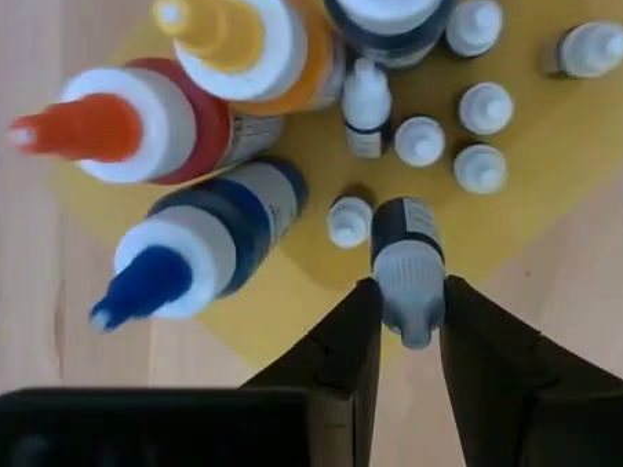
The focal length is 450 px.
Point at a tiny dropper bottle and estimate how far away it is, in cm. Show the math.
Location: (408, 254)
Edge pixels: (372, 277), (443, 270)
Apparent span = sqrt((443 - 372)^2 + (277 - 270)^2) = 71 px
Real span ≈ 1.6 cm
Distance = focal length * real span / apparent span = 450 * 1.6 / 71 = 10.1 cm
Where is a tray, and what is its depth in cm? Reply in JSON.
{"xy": [589, 150], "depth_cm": 19.0}
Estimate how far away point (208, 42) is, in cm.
9.2
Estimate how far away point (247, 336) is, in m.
0.225
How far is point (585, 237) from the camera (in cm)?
20.0
